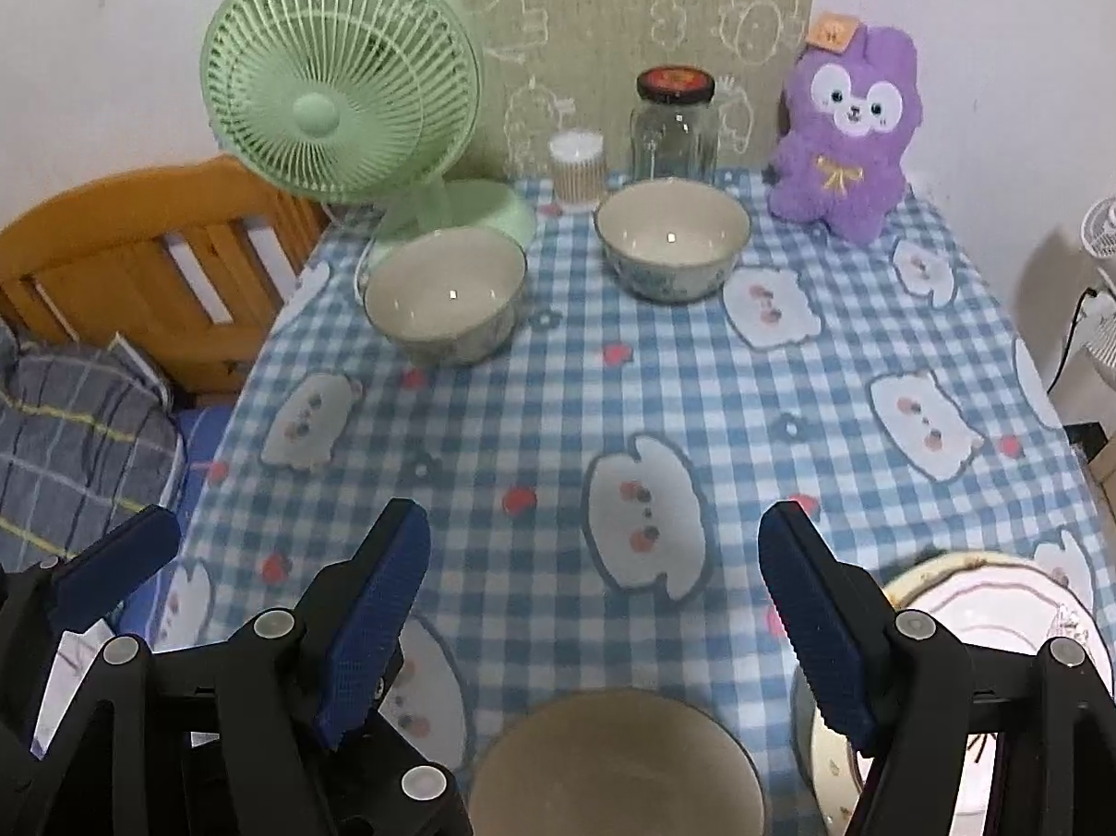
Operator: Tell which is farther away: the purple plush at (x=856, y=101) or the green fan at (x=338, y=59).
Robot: The purple plush
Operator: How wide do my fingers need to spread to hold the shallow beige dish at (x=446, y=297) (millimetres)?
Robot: About 120 millimetres
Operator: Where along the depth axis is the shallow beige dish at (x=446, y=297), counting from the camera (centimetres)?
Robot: About 44.9 centimetres
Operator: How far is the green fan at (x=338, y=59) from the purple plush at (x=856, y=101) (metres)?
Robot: About 0.432 metres
